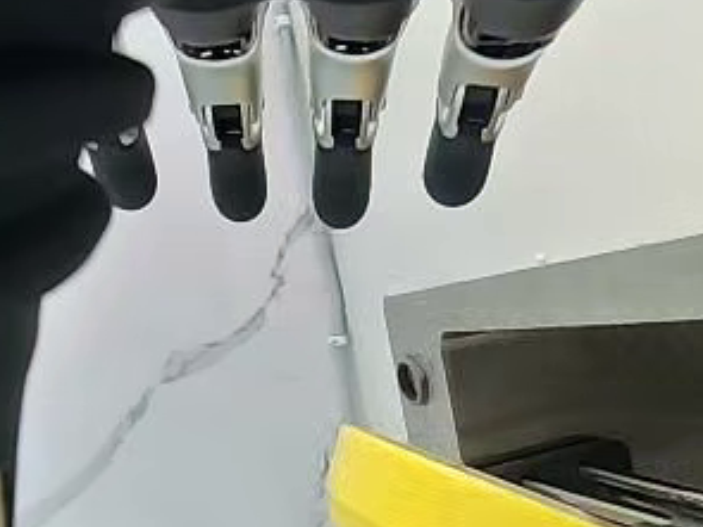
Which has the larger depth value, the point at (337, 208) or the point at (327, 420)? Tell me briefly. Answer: The point at (327, 420) is further away.
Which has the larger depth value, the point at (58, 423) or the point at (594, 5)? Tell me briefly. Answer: The point at (58, 423) is further away.
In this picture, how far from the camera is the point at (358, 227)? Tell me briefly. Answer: Somewhere near 0.474 m.
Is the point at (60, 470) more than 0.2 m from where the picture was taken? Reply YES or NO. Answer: YES.
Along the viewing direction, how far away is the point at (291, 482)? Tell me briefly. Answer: Roughly 0.491 m from the viewpoint.
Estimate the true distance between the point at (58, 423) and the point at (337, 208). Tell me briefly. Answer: Approximately 0.343 m.
